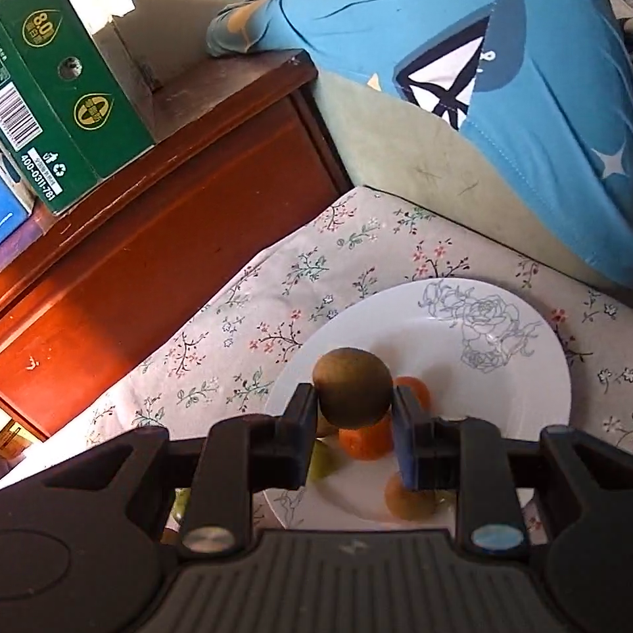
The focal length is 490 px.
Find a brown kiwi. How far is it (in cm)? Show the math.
Position in the image: (353, 380)
Opposite edges: (352, 348), (352, 428)
Span in pixels = 428 - 348 = 80 px
Real span ≈ 2.4 cm
Depth = focal length * real span / span in pixels = 490 * 2.4 / 80 = 14.7 cm
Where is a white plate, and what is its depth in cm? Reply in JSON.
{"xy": [488, 359], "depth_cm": 29.5}
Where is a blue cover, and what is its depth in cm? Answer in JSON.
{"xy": [499, 36], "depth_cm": 22.7}
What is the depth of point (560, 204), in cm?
27.0
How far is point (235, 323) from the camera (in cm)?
44.0
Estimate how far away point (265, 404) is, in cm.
33.4
